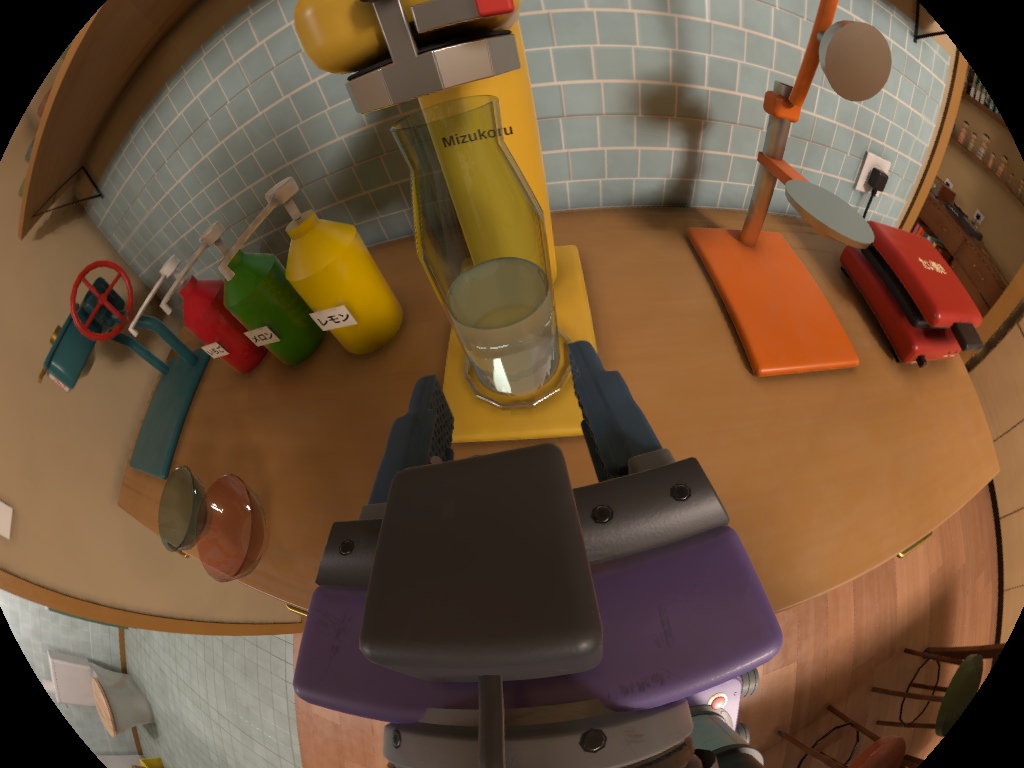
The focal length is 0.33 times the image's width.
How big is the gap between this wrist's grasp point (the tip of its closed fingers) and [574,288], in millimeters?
231

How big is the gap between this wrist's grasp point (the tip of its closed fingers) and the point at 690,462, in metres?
0.101

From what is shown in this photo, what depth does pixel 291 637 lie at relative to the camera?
2.944 ft

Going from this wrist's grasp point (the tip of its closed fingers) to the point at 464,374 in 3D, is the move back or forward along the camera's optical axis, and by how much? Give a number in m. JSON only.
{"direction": "forward", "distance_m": 0.152}

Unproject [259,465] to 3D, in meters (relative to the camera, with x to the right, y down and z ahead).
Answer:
(-0.311, 0.100, 0.325)

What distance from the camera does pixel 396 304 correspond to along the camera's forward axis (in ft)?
1.244

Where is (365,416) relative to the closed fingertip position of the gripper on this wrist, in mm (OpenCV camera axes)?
(-153, 35, 174)

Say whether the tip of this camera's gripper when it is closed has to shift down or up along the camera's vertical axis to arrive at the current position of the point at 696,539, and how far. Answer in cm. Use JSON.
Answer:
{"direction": "down", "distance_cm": 3.0}

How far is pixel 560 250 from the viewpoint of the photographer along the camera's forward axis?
39.0 cm

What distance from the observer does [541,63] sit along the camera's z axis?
269mm

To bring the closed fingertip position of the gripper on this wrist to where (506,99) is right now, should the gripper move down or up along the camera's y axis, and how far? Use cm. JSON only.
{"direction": "up", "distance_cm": 20.2}

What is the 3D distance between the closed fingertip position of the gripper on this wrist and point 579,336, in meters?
0.180

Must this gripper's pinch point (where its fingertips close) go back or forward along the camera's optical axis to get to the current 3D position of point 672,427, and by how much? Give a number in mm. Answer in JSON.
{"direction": "forward", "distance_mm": 111}

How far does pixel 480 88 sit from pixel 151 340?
100.1cm

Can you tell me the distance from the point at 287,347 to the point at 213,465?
21.7cm

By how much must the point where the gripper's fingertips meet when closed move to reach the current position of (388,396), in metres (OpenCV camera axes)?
(-0.128, 0.014, 0.181)

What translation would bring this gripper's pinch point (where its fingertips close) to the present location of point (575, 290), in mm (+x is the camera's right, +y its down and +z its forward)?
(71, -101, 192)

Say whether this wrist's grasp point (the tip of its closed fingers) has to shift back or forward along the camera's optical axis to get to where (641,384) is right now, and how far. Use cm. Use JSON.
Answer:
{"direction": "forward", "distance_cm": 13.8}

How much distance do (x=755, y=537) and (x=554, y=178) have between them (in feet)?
1.604

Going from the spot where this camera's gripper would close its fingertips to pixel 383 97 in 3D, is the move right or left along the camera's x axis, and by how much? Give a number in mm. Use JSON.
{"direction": "left", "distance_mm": 48}
